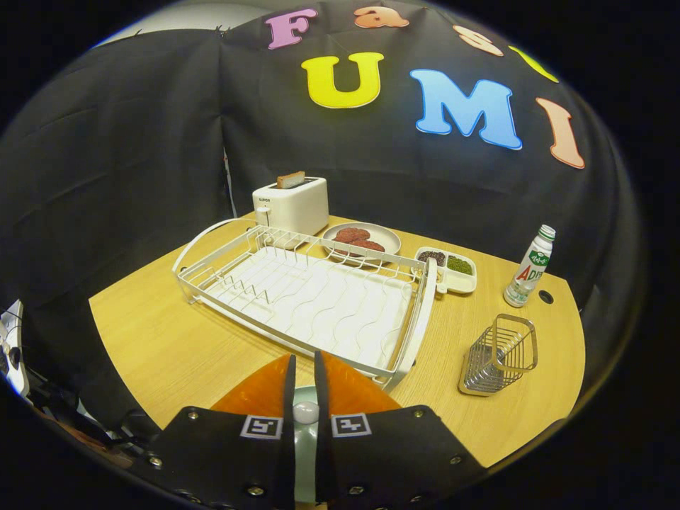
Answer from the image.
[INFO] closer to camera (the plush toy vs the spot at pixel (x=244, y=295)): Not in view
[INFO] round dish in view: Yes
[INFO] the two-part white tray near (x=448, y=269) / the spot at pixel (x=388, y=341) distance: 0.26 m
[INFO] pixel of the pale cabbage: Not in view
